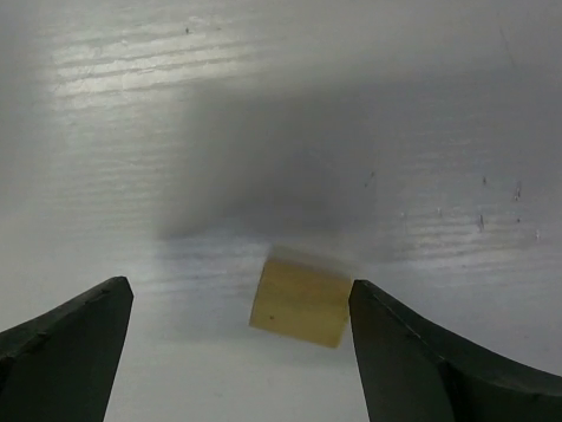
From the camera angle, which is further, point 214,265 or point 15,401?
point 214,265

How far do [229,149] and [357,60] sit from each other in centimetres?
4.7

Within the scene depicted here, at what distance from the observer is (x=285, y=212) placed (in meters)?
0.156

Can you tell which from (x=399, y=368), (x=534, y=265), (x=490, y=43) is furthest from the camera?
(x=534, y=265)

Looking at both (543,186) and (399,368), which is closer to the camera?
(399,368)

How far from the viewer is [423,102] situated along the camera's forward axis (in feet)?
0.464

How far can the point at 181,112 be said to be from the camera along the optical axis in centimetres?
14.6

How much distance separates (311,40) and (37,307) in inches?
5.59

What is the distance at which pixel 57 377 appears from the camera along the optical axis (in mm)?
94

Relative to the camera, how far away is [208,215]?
15.8cm

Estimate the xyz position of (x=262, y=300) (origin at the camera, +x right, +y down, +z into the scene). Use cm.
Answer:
(-0.6, 3.1, 15.7)

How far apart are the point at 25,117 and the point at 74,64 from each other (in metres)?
0.026

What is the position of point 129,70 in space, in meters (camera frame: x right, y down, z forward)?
(-0.047, -0.043, 0.142)

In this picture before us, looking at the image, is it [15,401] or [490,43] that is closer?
[15,401]

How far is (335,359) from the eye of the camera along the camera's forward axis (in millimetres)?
177

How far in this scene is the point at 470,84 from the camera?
0.139 m

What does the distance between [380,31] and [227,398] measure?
0.148m

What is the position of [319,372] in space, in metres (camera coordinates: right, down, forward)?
(0.015, 0.063, 0.179)

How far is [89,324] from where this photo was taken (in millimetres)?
111

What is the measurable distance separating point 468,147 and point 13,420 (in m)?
0.137

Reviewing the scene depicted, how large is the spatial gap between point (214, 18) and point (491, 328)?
14.0cm

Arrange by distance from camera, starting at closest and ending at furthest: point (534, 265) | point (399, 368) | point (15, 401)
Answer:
point (15, 401) → point (399, 368) → point (534, 265)

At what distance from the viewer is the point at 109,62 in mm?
141
